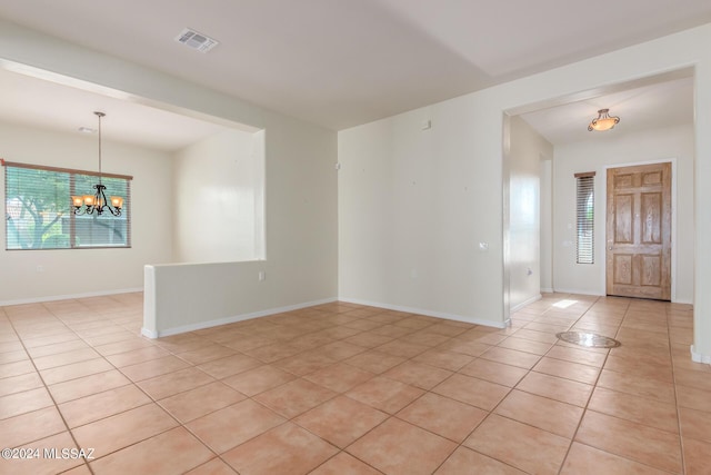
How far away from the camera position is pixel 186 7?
107 inches

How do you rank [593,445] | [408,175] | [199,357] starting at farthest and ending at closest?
[408,175] → [199,357] → [593,445]

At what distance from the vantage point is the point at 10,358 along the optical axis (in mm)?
3268

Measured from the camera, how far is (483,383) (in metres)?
2.71

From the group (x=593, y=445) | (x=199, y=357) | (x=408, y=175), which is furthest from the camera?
(x=408, y=175)

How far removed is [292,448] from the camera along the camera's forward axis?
6.23ft

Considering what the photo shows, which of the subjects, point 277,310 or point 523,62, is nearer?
point 523,62

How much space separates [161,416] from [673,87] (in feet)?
20.9

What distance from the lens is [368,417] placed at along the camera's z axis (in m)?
2.22

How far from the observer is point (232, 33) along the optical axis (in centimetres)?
308

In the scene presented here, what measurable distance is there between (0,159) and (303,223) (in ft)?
17.2

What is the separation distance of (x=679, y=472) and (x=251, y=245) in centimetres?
520

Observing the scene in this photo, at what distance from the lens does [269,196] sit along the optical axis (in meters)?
5.06

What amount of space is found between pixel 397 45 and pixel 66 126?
5992 mm

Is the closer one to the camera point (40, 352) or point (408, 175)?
point (40, 352)

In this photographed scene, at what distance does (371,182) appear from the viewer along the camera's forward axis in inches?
223

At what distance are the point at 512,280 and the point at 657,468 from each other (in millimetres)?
3596

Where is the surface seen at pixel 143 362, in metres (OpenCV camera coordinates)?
(-1.99, 1.17, 3.20)

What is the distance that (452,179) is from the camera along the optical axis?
15.5 ft

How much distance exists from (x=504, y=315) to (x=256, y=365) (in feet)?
10.0

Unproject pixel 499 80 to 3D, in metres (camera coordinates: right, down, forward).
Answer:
(1.73, -1.88, 4.09)

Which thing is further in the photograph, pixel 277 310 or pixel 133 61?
pixel 277 310

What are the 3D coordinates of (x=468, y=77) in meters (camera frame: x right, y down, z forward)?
(1.32, -1.87, 3.99)
